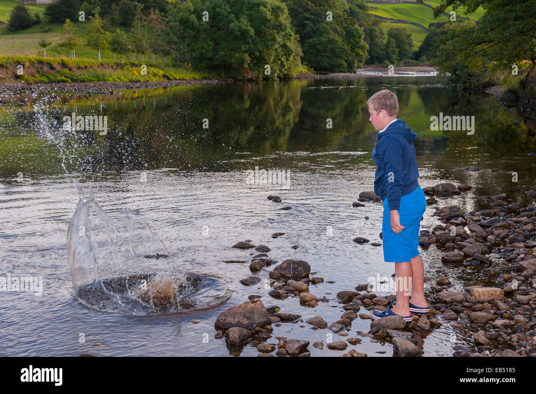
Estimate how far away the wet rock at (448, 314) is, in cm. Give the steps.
Endpoints: (440, 316), (458, 316)
Actual size ≈ 23.8 cm
Size in pixels = 458 − 440 = 18 px
Focal length ≈ 520 px
Depth = focal length × actual size / size in pixels = 520 × 23.8 / 18 = 687.6 cm
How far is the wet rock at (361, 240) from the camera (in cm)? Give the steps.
Endpoints: (353, 239), (369, 241)
Actual size ≈ 31.8 cm
Size in pixels = √((369 − 353)² + (241 − 239)²) = 16 px
Depth = focal length × actual size / size in pixels = 520 × 31.8 / 16 = 1033.5 cm
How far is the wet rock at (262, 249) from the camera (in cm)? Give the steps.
Endpoints: (255, 249), (270, 249)
Actual size ≈ 28.6 cm
Size in pixels = 270 − 255 = 15 px
Depth = focal length × actual size / size in pixels = 520 × 28.6 / 15 = 991.5 cm
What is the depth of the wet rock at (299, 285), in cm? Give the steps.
Endpoints: (287, 284), (308, 287)
Actual size ≈ 33.1 cm
Size in pixels = √((308 − 287)² + (287 − 284)²) = 21 px
Depth = focal length × actual size / size in pixels = 520 × 33.1 / 21 = 819.6 cm
